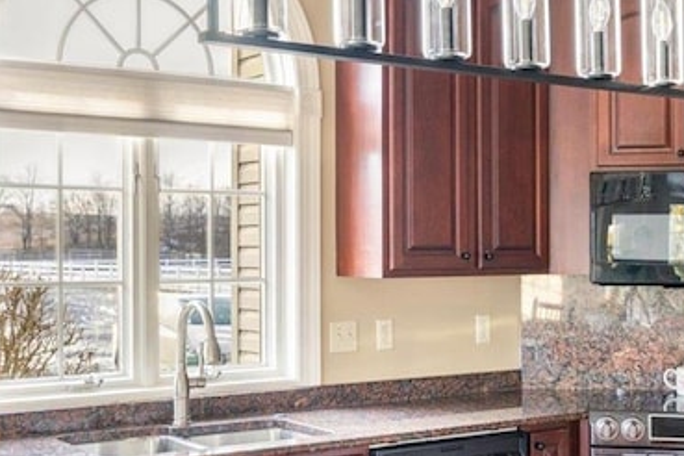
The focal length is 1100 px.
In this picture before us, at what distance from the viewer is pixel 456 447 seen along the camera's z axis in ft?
11.4

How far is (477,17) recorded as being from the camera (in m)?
4.00

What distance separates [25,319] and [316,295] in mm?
996

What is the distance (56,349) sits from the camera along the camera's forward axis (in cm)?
360

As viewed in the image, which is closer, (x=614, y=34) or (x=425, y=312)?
(x=614, y=34)

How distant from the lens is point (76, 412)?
3.46 metres

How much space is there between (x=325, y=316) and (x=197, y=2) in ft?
3.90

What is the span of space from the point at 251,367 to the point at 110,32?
124 cm

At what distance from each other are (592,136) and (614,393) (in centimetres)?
100

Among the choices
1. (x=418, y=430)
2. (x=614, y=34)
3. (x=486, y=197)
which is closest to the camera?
(x=614, y=34)

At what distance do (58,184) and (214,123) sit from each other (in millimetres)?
559

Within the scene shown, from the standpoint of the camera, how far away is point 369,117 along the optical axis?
388 centimetres

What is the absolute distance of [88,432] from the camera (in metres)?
3.41

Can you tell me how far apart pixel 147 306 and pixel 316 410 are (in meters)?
0.69

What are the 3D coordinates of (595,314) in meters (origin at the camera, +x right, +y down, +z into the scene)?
(1.03, 0.35, 4.41)

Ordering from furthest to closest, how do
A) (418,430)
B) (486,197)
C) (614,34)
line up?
(486,197) > (418,430) > (614,34)

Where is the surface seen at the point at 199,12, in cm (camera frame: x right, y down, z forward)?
(-49, -75, 388)

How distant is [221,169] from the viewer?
12.8 ft

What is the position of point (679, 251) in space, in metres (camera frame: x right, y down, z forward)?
(1.23, 0.08, 3.97)

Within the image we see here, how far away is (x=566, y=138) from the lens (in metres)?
4.15

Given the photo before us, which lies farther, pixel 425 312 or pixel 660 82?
pixel 425 312

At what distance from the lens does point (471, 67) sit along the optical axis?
1997 mm
